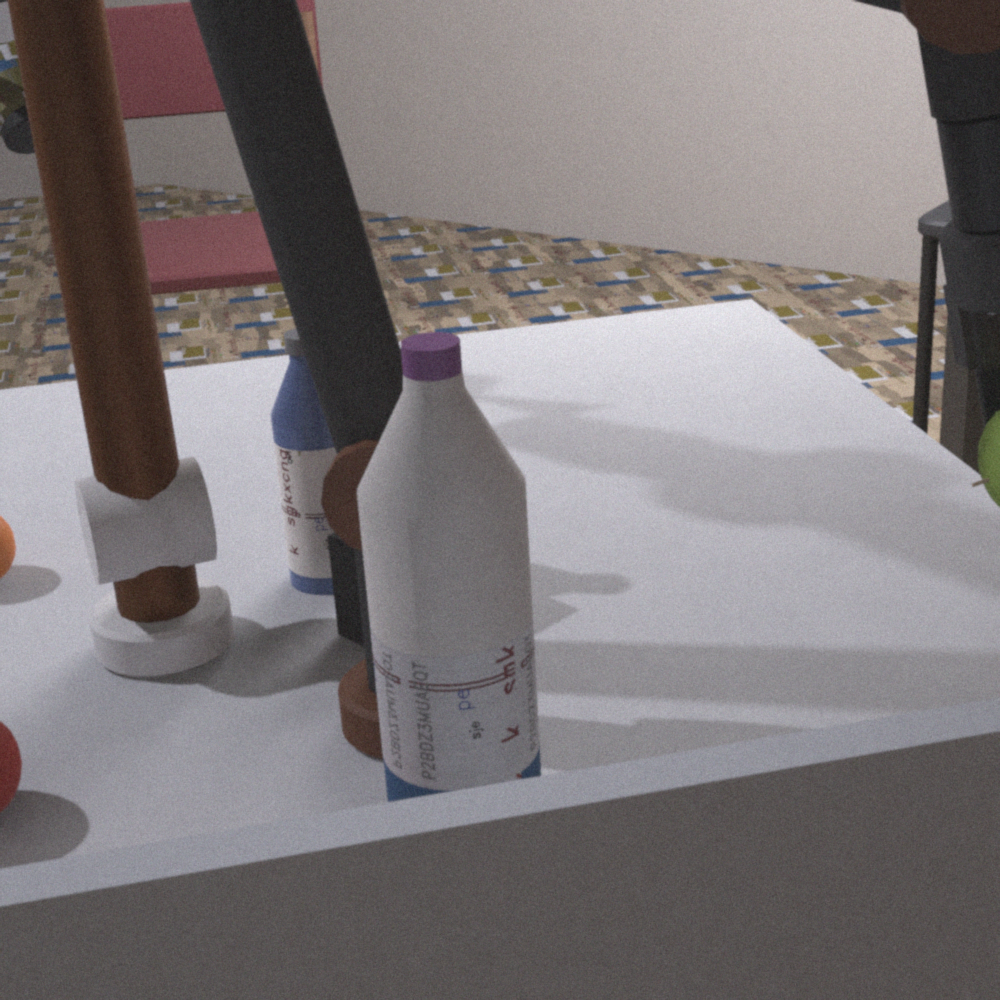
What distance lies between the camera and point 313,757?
102.4 centimetres

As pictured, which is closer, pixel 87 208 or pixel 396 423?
pixel 396 423

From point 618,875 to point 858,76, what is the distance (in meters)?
3.588

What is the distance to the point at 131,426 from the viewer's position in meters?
1.079

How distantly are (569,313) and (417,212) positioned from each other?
1.127 metres

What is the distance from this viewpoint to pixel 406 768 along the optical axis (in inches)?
33.86

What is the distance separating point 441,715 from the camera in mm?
835

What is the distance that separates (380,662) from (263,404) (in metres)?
0.827

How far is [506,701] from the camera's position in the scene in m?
0.842

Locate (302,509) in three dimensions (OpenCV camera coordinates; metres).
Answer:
(-0.150, 0.007, 1.205)

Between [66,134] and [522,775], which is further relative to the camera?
[66,134]

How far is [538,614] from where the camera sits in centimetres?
118.5

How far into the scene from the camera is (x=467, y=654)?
2.694 feet

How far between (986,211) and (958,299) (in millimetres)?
53

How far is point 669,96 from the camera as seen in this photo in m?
4.165

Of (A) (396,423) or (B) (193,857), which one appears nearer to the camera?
(B) (193,857)

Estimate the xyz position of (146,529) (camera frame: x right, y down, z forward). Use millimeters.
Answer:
(-243, 20, 1094)

